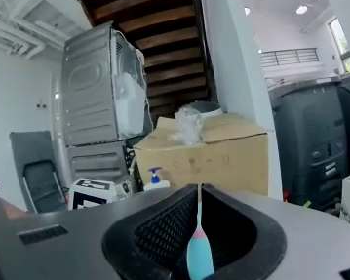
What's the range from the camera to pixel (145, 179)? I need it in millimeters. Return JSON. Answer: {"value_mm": 631}
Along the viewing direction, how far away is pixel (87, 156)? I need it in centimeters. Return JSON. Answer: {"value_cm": 99.7}
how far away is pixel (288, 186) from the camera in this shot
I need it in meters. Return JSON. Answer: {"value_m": 0.848}
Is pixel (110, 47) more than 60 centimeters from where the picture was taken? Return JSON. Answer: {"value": true}
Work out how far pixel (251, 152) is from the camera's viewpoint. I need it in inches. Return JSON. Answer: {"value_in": 19.1}
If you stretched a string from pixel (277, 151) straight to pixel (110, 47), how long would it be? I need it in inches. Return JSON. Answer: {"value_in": 48.6}
